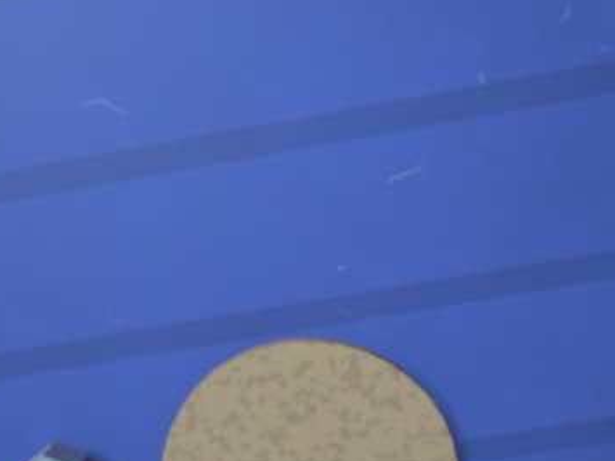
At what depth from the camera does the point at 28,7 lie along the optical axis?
7.41 inches

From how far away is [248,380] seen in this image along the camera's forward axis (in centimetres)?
19.7

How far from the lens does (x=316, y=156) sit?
0.191 meters

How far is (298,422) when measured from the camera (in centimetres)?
19.9

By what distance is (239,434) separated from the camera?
0.656 feet

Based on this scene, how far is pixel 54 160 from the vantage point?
7.64 inches

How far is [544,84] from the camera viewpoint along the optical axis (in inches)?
7.33

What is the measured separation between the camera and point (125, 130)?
0.192m

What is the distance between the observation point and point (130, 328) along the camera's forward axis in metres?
0.201

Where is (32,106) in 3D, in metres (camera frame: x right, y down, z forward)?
(-0.078, -0.034, 0.192)
